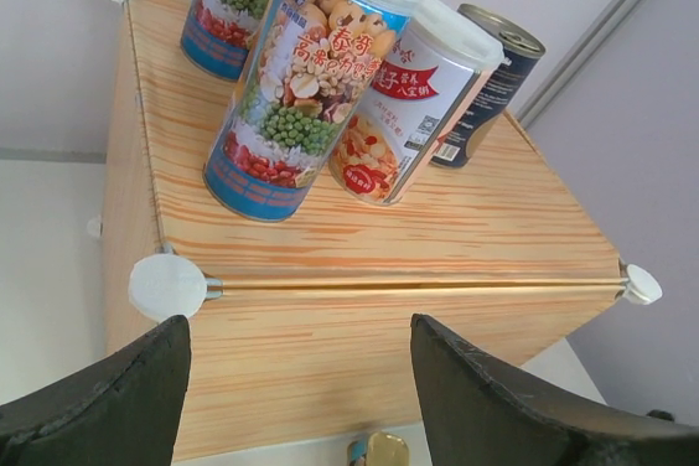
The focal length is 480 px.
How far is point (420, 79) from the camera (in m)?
0.280
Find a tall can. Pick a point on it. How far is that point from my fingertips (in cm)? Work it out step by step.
Where the fingertips would meet: pixel (298, 329), depth ≈ 14.9 cm
Tall can: pixel (334, 22), depth ≈ 20.5 cm
Forward = object depth − fingertip depth = 20.5 − 14.9 = 5.6 cm
Right of the fingertips ≈ 1.4 cm
Down from the fingertips ≈ -12.3 cm
Straight-line distance = √(forward² + right² + down²) = √(5.6² + 1.4² + (-12.3)²) = 13.6 cm
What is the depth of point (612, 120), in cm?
80.2
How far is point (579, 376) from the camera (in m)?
0.791
